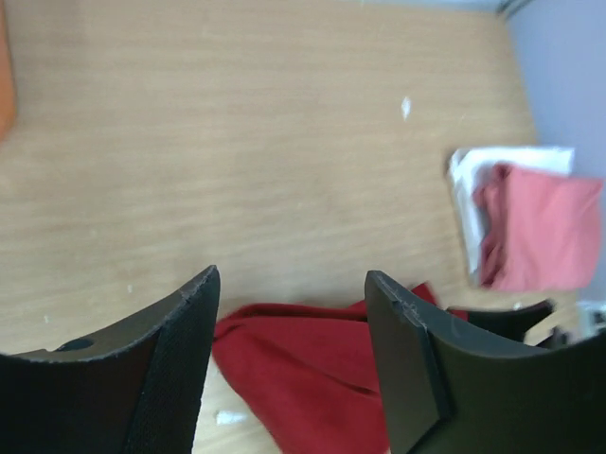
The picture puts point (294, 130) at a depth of 0.513 m.
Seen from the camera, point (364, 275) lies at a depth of 0.521 m.
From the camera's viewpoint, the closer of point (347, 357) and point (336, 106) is point (347, 357).
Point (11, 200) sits 0.378 m from the camera.
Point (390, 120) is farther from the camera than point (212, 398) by 0.157 m.
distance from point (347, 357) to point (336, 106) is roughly 0.349 m
